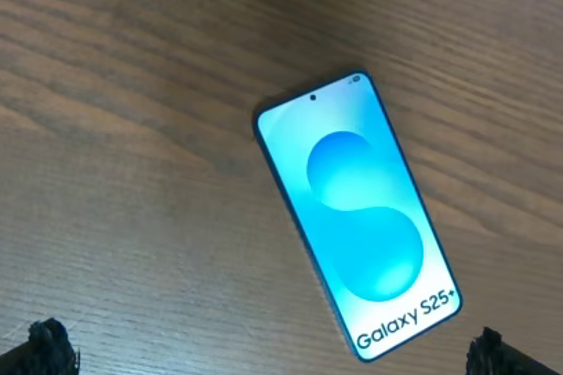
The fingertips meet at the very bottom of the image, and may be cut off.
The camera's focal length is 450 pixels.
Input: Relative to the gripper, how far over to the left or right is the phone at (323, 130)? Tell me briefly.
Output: 3.1 cm right to line up with the phone at (323, 130).
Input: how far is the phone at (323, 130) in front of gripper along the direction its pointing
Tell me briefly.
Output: Estimated 17.5 cm.
